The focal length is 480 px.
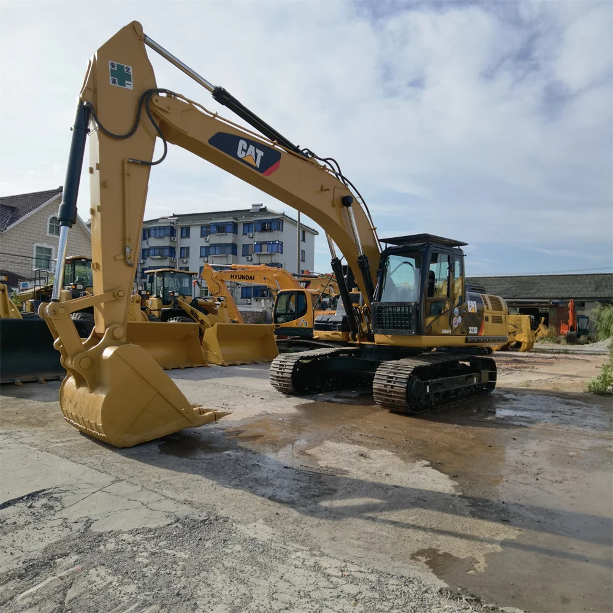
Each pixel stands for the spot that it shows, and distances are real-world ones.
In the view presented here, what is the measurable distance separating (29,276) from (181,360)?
619 inches

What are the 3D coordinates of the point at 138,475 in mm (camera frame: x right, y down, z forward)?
(-1418, 1429, 4078)

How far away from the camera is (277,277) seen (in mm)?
16469

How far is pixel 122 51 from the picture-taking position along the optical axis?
16.6 ft

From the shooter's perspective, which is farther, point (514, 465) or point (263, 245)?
point (263, 245)

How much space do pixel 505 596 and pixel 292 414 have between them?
4.46 m

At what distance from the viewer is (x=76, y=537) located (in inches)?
117

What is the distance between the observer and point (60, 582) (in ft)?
8.25

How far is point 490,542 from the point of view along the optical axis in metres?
3.11

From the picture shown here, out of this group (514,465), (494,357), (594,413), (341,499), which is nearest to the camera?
(341,499)

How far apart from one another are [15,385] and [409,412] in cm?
654

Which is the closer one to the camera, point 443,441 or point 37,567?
point 37,567

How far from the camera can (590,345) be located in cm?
2744

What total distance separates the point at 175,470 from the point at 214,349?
762 cm

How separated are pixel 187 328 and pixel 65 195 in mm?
6498

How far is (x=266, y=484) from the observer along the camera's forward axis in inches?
158

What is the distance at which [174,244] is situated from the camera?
55000 mm

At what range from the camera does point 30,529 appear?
3.07 metres

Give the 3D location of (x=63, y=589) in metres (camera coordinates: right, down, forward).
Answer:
(-1.23, 1.44, 2.45)

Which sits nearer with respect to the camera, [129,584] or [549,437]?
[129,584]

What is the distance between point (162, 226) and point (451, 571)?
184ft

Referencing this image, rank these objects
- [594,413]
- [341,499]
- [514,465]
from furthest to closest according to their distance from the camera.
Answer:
[594,413], [514,465], [341,499]

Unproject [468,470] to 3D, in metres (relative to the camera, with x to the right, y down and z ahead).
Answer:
(1.52, 1.54, 4.54)
